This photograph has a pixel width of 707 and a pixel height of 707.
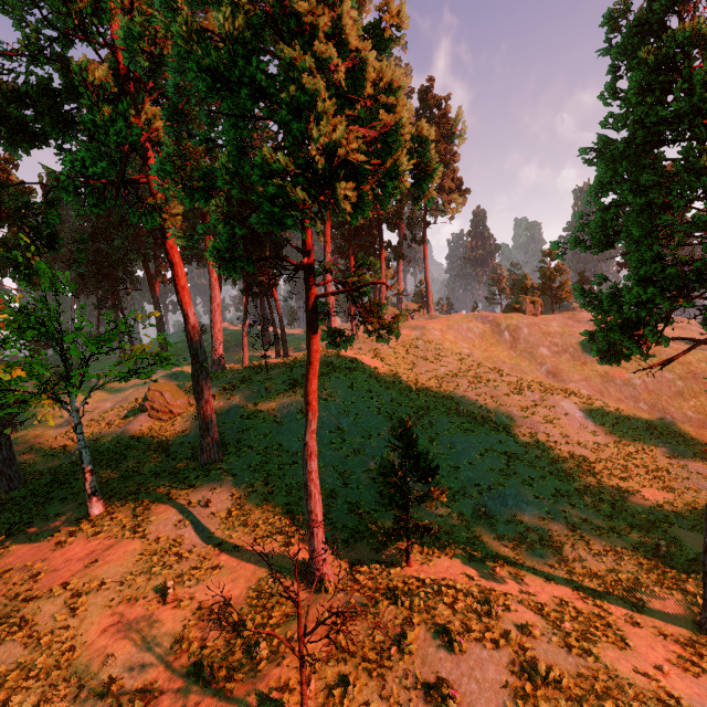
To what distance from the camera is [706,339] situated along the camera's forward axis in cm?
1223

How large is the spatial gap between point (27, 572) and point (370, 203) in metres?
18.2

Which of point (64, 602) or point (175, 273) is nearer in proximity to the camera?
point (64, 602)

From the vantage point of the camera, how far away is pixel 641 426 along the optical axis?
2967 cm

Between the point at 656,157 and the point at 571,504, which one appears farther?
the point at 571,504

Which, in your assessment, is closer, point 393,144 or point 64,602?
point 393,144

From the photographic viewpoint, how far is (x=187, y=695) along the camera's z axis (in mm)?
9273

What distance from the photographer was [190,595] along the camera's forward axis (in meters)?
12.4

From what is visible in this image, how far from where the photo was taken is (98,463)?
71.3ft

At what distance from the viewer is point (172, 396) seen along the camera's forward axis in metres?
28.2

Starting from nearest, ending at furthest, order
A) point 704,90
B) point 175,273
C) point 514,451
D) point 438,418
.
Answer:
point 704,90 < point 175,273 < point 514,451 < point 438,418

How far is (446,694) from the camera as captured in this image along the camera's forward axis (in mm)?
8953

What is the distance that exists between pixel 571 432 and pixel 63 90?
3917 cm

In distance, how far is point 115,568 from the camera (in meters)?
13.1

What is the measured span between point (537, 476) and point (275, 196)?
22.5 meters

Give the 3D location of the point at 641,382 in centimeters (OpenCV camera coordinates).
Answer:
(2763, 281, 3394)

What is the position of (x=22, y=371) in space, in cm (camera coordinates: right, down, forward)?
(-1153, 64, 1232)

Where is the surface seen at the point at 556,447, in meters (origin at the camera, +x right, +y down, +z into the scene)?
(14.80, 6.90, 25.81)

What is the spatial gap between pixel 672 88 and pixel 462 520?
20.0 m

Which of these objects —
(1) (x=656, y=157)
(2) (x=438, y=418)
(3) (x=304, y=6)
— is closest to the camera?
(3) (x=304, y=6)

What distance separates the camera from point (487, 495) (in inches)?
821

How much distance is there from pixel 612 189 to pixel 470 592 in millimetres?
15414

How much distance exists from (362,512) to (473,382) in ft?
62.5
